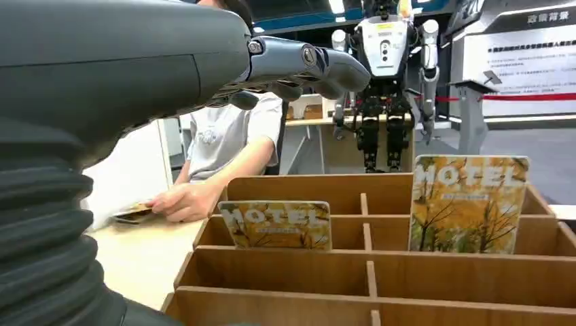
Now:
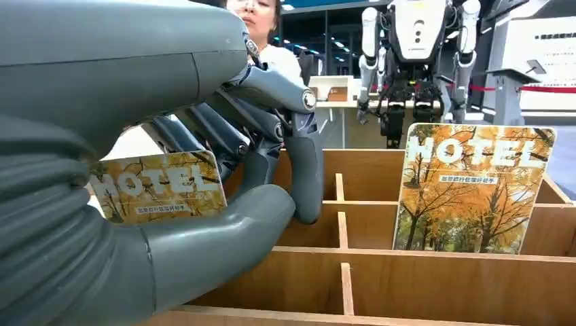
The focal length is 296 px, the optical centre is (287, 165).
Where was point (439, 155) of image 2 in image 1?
[440, 178]
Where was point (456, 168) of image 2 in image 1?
[454, 188]
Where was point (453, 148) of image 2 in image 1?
[450, 173]
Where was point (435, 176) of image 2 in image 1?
[438, 194]
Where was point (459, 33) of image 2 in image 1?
[422, 51]
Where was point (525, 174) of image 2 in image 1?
[509, 192]
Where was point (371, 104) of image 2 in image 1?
[346, 120]
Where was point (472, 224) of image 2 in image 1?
[471, 232]
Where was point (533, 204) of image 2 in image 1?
[518, 216]
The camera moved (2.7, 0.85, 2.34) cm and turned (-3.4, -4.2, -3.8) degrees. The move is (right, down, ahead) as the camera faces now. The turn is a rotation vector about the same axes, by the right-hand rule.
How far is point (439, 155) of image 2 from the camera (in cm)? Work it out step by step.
Same point in image 1: (440, 178)
Lens distortion: small
Corrected for the turn = (440, 178) rotated by (3.4, 4.2, 3.8) degrees = (468, 172)
Disparity in x = 468 - 439 = 29 px
Pixels from centre = 468 - 287 = 181 px
Depth = (focal length * move right - pixels from centre * move ahead) / disparity = (296 * 2.7 - 181 * 2.34) / 29 = (799.2 - 423.54) / 29 = 375.66 / 29 = 13.0 cm
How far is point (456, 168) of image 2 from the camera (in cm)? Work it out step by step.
Same point in image 1: (454, 188)
Lens distortion: small
Corrected for the turn = (454, 188) rotated by (3.4, 4.2, 3.8) degrees = (482, 183)
Disparity in x = 482 - 456 = 26 px
Pixels from centre = 482 - 287 = 195 px
Depth = (focal length * move right - pixels from centre * move ahead) / disparity = (296 * 2.7 - 195 * 2.34) / 26 = (799.2 - 456.3) / 26 = 342.9 / 26 = 13.2 cm
